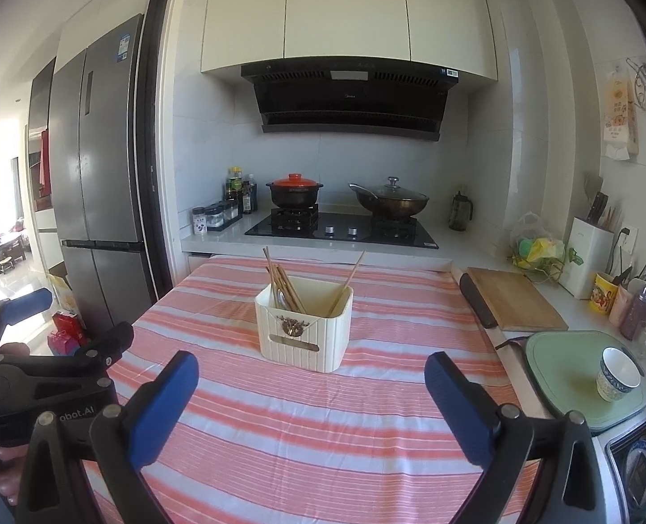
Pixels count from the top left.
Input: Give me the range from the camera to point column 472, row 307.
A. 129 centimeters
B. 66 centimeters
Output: B.
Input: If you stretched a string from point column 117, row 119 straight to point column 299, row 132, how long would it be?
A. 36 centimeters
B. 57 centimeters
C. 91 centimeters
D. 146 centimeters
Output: C.
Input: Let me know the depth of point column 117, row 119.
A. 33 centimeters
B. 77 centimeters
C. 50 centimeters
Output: B.
